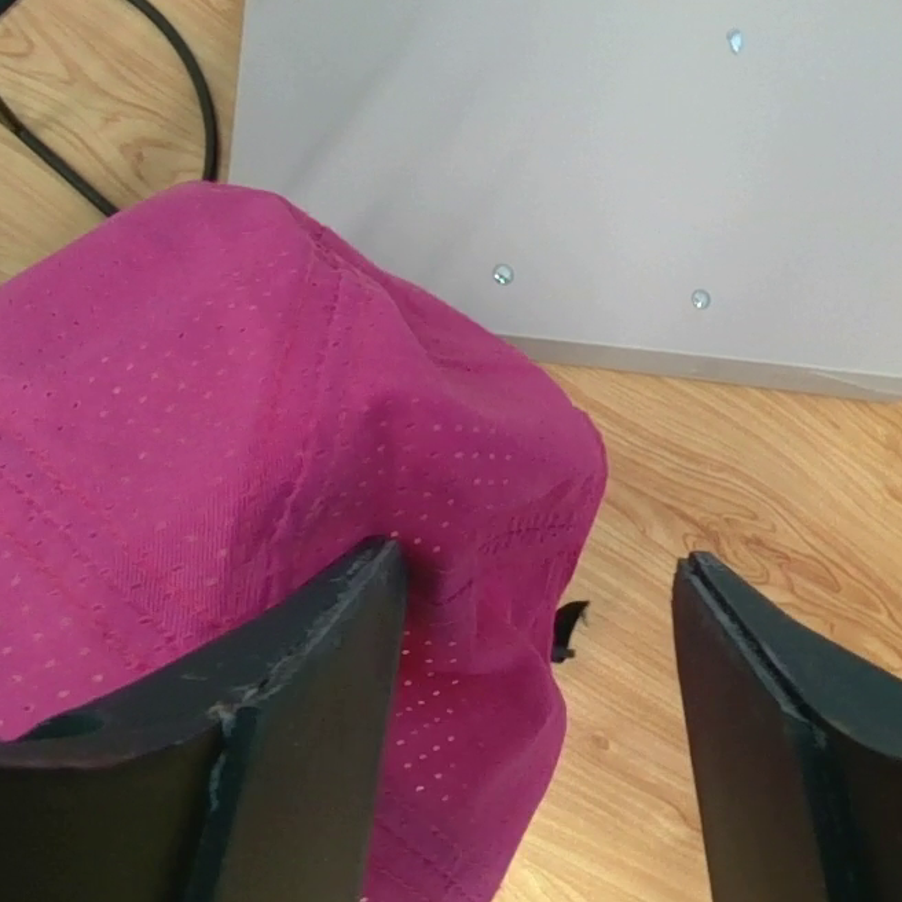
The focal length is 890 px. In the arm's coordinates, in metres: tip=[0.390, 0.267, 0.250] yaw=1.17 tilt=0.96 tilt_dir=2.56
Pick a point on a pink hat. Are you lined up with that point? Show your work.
Pink hat: at (21, 503)
Where the gripper would land if lowered straight down: (406, 530)
Offset right in the image ≈ -0.085 m
Offset up in the image ≈ 0.011 m
Image right, in the arm's axes = (cos(yaw), sin(yaw)) = (cos(1.17), sin(1.17)) = (0.390, 0.921)
Image up, in the arm's axes = (-sin(yaw), cos(yaw)) = (-0.921, 0.390)
Move = offset right * image right + offset up * image up = -0.085 * (0.390, 0.921) + 0.011 * (-0.921, 0.390) = (-0.043, -0.074) m
Target = tip + move = (0.390, 0.267) + (-0.043, -0.074) = (0.347, 0.193) m
Length of the move = sqrt((-0.043)^2 + (-0.074)^2) = 0.086 m
Lined up (within 0.02 m)? 0.086 >= 0.02, so no
